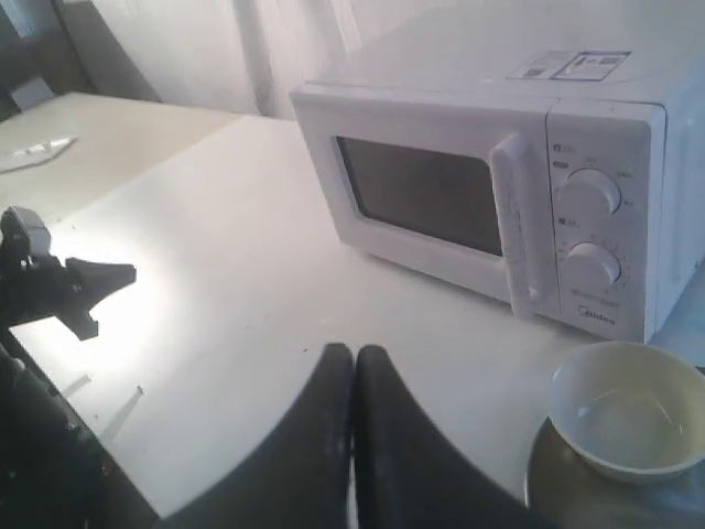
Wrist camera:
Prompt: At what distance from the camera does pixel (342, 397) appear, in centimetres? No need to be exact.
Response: About 10 centimetres.

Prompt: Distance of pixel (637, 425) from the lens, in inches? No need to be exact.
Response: About 16 inches.

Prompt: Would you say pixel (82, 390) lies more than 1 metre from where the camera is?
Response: No.

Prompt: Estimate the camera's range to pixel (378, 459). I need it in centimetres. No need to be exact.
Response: About 8 centimetres.

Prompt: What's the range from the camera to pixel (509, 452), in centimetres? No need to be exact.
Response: About 43 centimetres.

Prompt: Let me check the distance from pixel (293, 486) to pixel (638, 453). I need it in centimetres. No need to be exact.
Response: About 40 centimetres.

